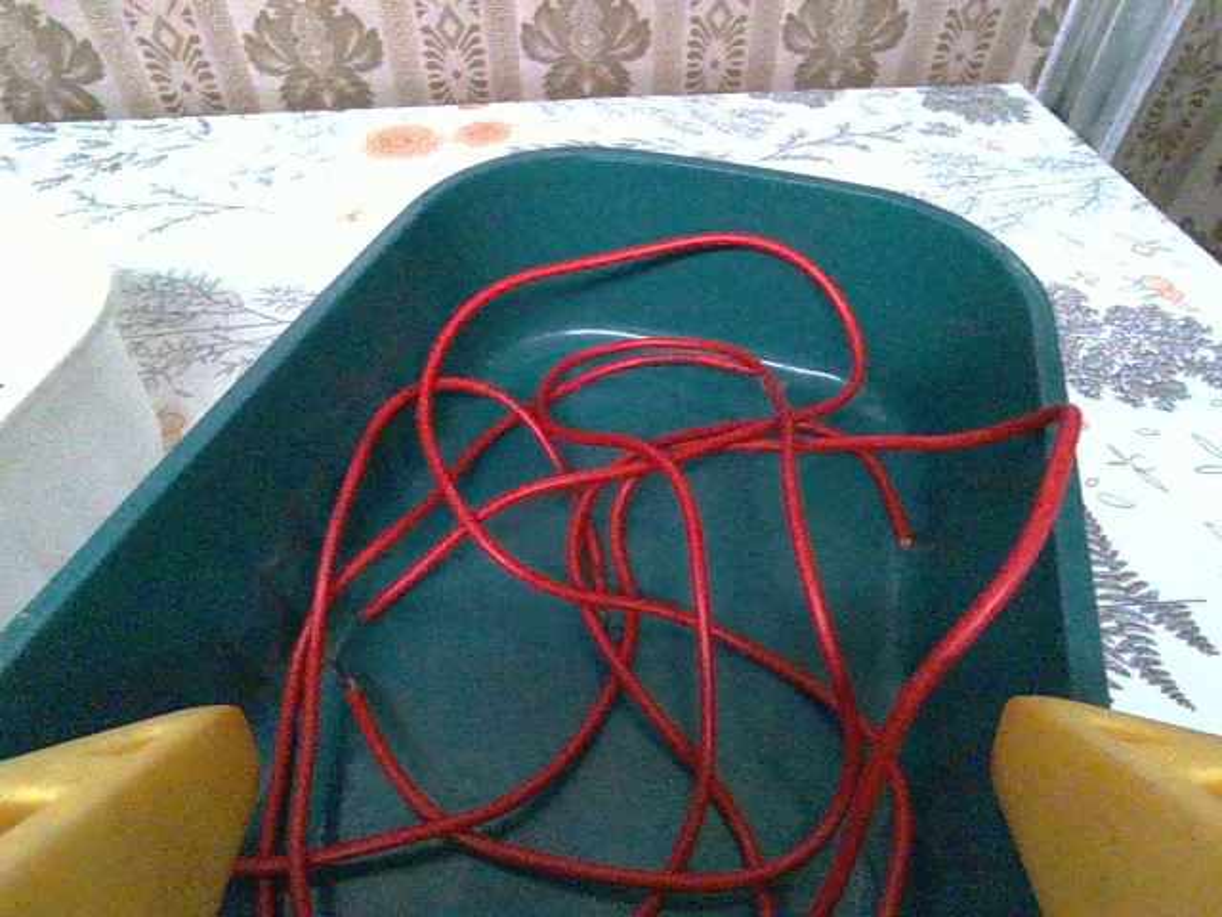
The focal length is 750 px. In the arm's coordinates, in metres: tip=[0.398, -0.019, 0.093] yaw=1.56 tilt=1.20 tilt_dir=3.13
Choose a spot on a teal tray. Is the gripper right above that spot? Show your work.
Teal tray: pixel (176, 610)
Going straight down, the gripper lands at: (625, 880)
Gap right in the image ≈ -0.079 m
Gap up in the image ≈ 0.033 m
Image right, in the arm's axes = (cos(yaw), sin(yaw)) = (cos(1.56), sin(1.56)) = (0.011, 1.000)
Image up, in the arm's axes = (-sin(yaw), cos(yaw)) = (-1.000, 0.011)
Move = gap right * image right + gap up * image up = -0.079 * (0.011, 1.000) + 0.033 * (-1.000, 0.011) = (-0.034, -0.079) m
Goal = tip + move = (0.398, -0.019) + (-0.034, -0.079) = (0.364, -0.098) m
Length of the move = sqrt((-0.034)^2 + (-0.079)^2) = 0.086 m
Lined up (within 0.02 m)? 0.086 >= 0.02, so no
